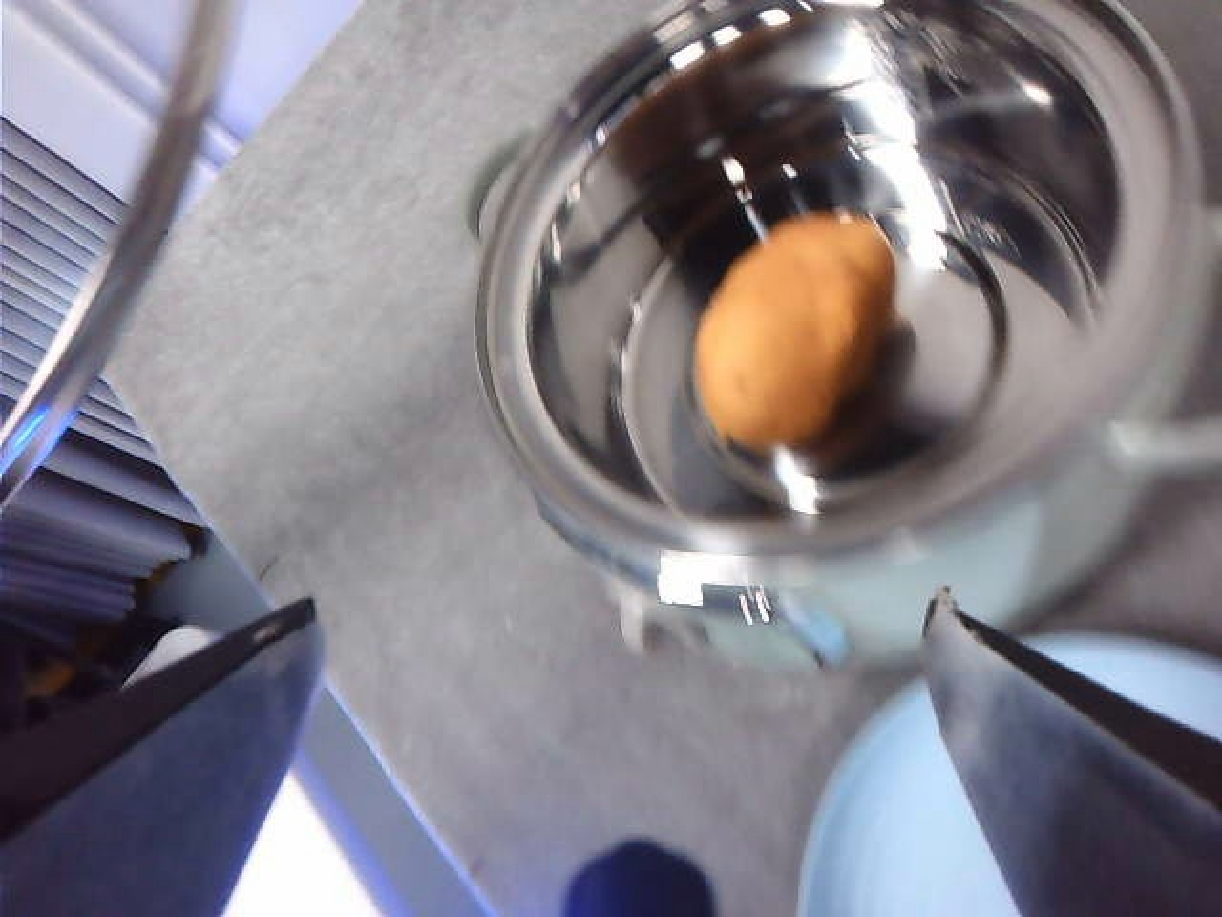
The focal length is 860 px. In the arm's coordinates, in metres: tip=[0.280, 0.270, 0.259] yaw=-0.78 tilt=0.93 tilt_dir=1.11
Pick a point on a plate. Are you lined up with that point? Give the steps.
Plate: at (898, 845)
Going straight down, the gripper lands at: (855, 799)
Offset right in the picture ≈ 0.011 m
Offset up in the picture ≈ -0.014 m
Picture right, in the arm's axes = (cos(yaw), sin(yaw)) = (cos(-0.78), sin(-0.78)) = (0.711, -0.703)
Picture up, in the arm's axes = (-sin(yaw), cos(yaw)) = (0.703, 0.711)
Move = offset right × picture right + offset up × picture up = 0.011 × (0.711, -0.703) + (-0.014) × (0.703, 0.711) = (-0.002, -0.018) m
New position = tip + move = (0.280, 0.270) + (-0.002, -0.018) = (0.278, 0.252) m
Length of the move = √((-0.002)² + (-0.018)²) = 0.018 m
Lined up (within 0.02 m)? 0.018 < 0.02, so yes
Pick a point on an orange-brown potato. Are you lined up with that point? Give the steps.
Orange-brown potato: at (795, 319)
Going straight down, the gripper lands at: (855, 799)
Offset right in the picture ≈ 0.009 m, ignoring height (the point only appears left of the landing spot because of the viewpoint)
Offset up in the picture ≈ 0.150 m
Picture right, in the arm's axes = (cos(yaw), sin(yaw)) = (cos(-0.78), sin(-0.78)) = (0.711, -0.703)
Picture up, in the arm's axes = (-sin(yaw), cos(yaw)) = (0.703, 0.711)
Move = offset right × picture right + offset up × picture up = 0.009 × (0.711, -0.703) + 0.150 × (0.703, 0.711) = (0.112, 0.100) m
New position = tip + move = (0.280, 0.270) + (0.112, 0.100) = (0.392, 0.370) m
Length of the move = √(0.112² + 0.100²) = 0.150 m
Lined up (within 0.02 m)? 0.150 ≥ 0.02, so no
